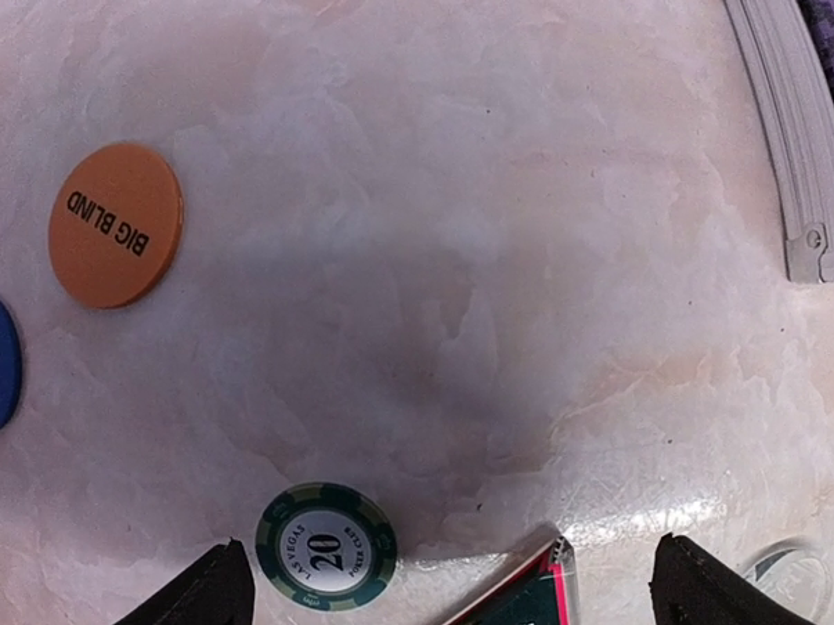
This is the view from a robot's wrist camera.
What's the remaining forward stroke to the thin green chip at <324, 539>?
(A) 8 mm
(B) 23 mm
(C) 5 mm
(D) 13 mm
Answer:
B
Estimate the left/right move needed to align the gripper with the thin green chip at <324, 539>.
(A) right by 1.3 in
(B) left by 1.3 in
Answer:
B
